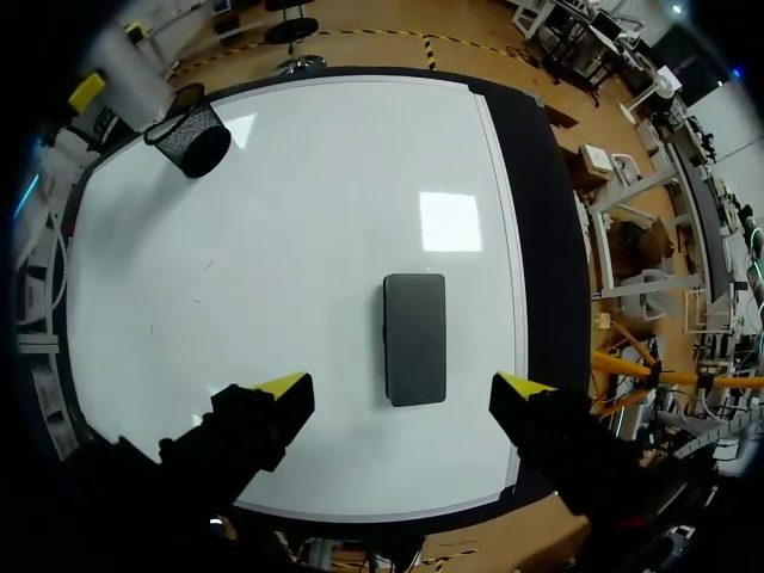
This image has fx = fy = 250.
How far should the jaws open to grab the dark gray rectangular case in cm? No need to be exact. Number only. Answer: 5
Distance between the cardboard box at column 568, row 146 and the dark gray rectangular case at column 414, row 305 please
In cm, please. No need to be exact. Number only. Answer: 135
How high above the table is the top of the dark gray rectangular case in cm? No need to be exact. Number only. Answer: 5
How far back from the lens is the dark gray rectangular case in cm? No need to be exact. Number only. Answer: 19
